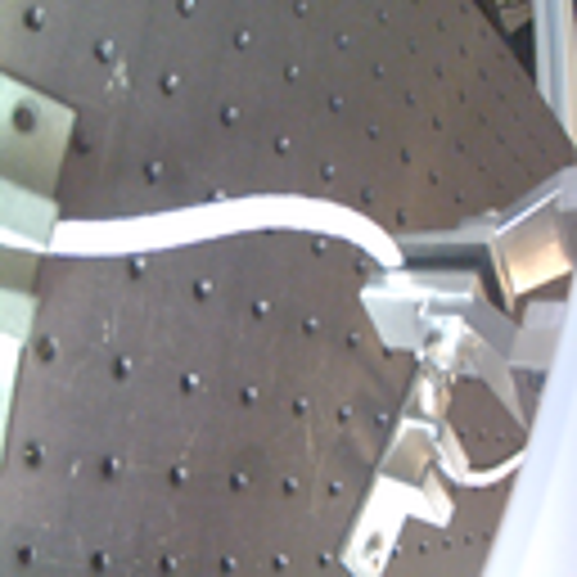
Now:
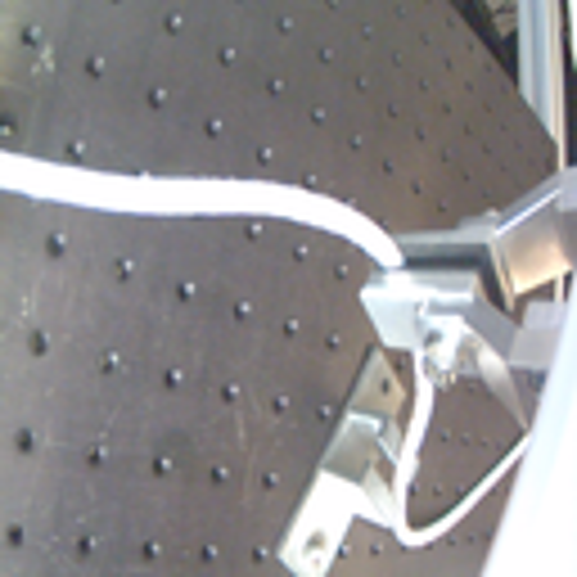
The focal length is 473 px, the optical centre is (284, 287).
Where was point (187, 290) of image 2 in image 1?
[260, 309]
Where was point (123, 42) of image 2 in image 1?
[195, 59]
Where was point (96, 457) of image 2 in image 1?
[177, 478]
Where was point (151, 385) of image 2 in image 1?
[228, 403]
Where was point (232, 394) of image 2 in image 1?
[301, 407]
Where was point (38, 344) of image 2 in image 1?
[119, 370]
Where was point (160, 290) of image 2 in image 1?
[236, 309]
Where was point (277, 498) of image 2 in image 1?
[340, 504]
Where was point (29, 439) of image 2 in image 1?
[111, 465]
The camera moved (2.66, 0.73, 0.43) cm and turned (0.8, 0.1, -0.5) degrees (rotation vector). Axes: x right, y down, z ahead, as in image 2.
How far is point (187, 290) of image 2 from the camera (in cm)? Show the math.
Match in image 1: (260, 309)
Lens distortion: small
With the camera's turn undone = (260, 309) rotated by (-0.8, -0.1, 0.5) degrees = (259, 315)
Shift in x = 259 - 187 = 72 px
Pixels from centre = 259 - 284 = -25 px
Depth = (focal length · move right - pixels from centre · move ahead) / shift = (473 · 2.66 - (-25) · 0.43) / 72 = (1258.18 - (-10.75)) / 72 = 1268.93 / 72 = 17.6 cm
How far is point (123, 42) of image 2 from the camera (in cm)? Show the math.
Match in image 1: (195, 59)
Lens distortion: too large to triangulate
Estimated depth ≈ 15.6 cm
